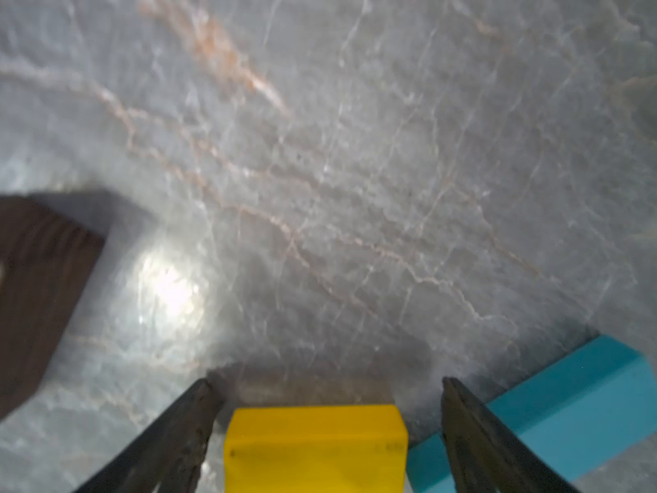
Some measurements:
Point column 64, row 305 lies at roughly 80 millimeters from the camera.
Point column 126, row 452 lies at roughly 64 millimeters from the camera.
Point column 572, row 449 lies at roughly 98 millimeters from the camera.
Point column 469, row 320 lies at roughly 102 millimeters from the camera.
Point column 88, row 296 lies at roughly 86 millimeters from the camera.
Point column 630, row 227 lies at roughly 102 millimeters from the camera.
